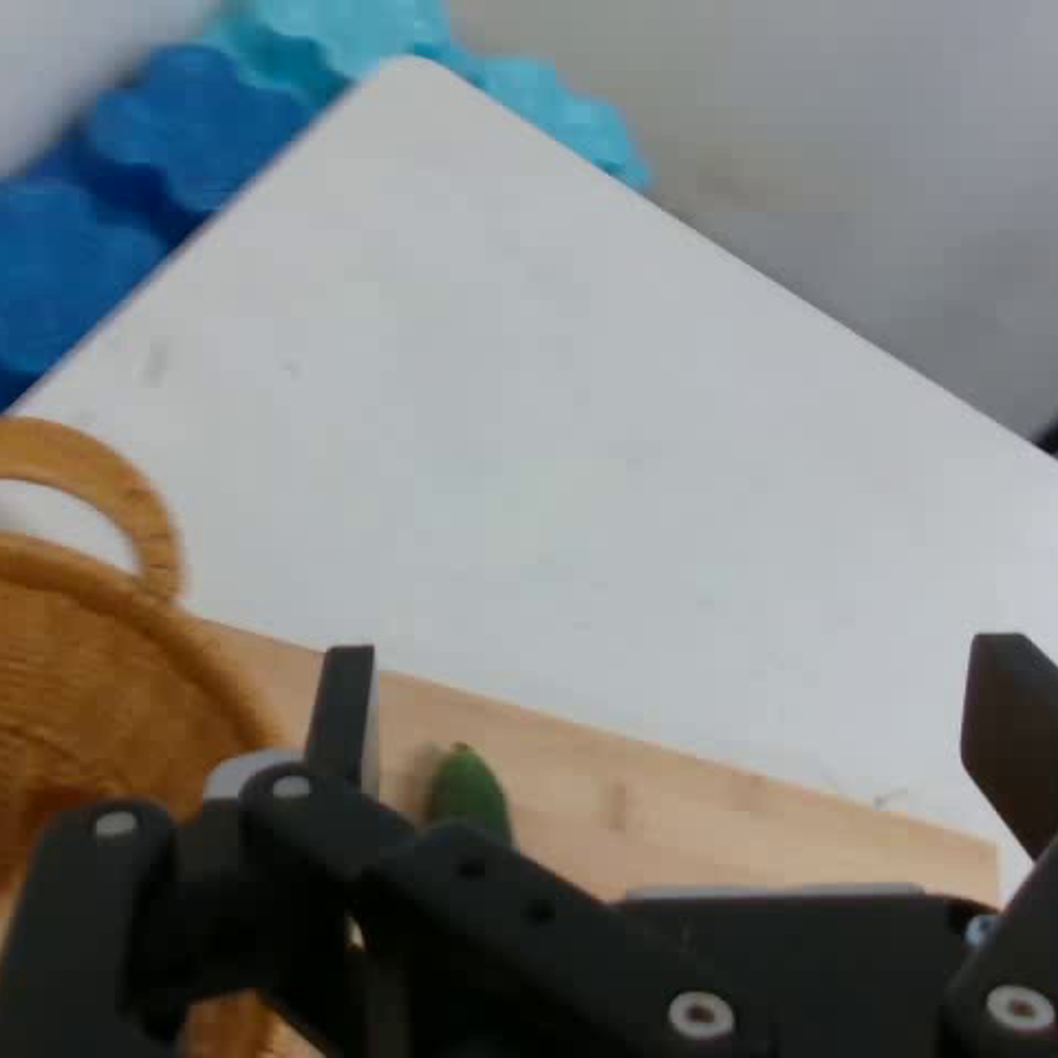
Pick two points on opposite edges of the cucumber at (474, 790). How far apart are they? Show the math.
Actual size ≈ 2.9 cm
Endpoints: (434, 780), (506, 799)
Size in the image = sqrt((506 - 434)^2 + (799 - 780)^2) = 74 px
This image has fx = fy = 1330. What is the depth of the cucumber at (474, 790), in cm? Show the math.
Depth = focal length * actual size / size in the image = 1330 * 2.9 / 74 = 52.1 cm
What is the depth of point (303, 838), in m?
0.13
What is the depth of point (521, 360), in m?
0.69
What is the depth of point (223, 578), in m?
0.58
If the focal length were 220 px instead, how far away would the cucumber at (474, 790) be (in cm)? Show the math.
Depth = focal length * actual size / size in the image = 220 * 2.9 / 74 = 8.6 cm
